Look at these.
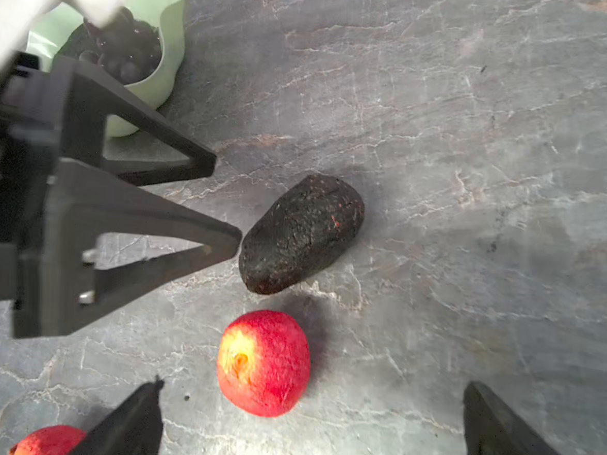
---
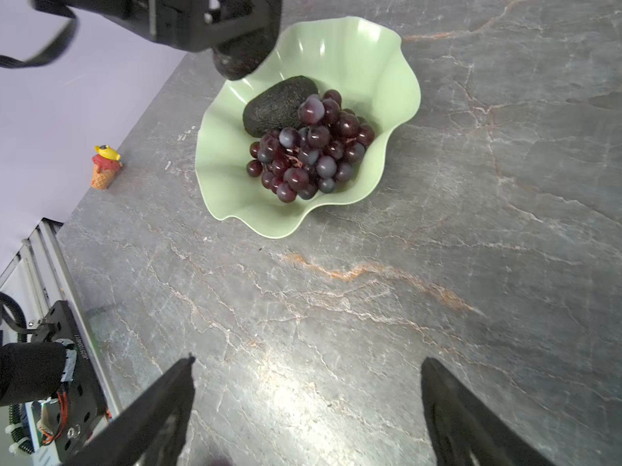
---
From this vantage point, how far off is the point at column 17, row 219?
19.2 in

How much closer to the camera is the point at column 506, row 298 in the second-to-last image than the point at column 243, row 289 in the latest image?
3.8 in

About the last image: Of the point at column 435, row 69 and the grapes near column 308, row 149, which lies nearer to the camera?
the grapes near column 308, row 149

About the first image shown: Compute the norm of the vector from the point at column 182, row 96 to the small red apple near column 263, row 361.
10.5 in

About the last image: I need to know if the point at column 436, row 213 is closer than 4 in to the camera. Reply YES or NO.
NO

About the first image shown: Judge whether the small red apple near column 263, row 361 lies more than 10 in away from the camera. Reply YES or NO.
NO

